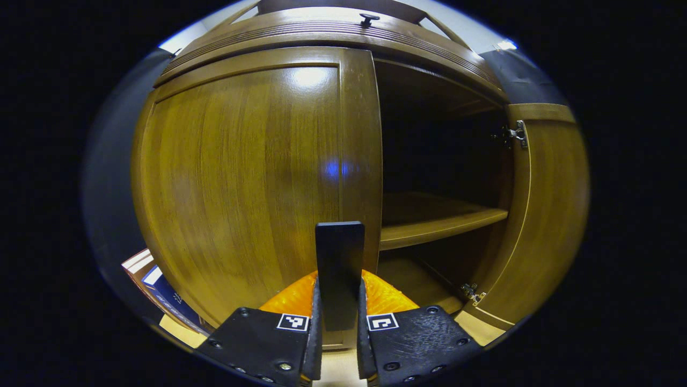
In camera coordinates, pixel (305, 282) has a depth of 11 centimeters.
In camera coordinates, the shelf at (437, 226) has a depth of 17 centimeters.
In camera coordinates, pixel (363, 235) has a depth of 10 centimeters.
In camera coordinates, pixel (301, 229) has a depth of 13 centimeters.
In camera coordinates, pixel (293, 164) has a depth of 12 centimeters.
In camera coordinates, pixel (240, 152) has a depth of 11 centimeters.
